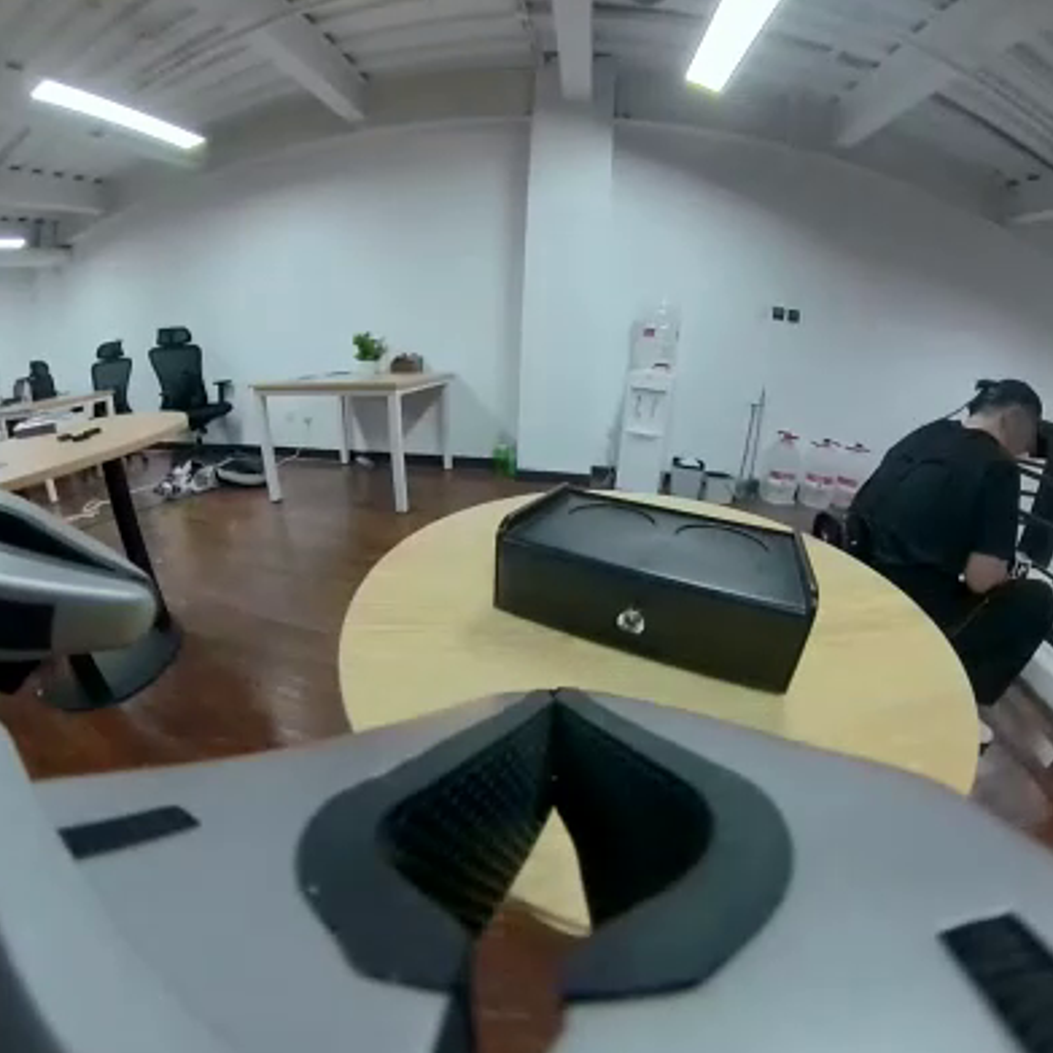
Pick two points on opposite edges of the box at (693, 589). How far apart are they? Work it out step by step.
Physical size ~ 23.6 cm
Endpoints: (496, 540), (812, 619)
Apparent size = sqrt((812 - 496)**2 + (619 - 540)**2) = 326 px
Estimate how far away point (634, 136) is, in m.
2.193
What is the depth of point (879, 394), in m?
2.542
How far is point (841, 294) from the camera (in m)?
2.375
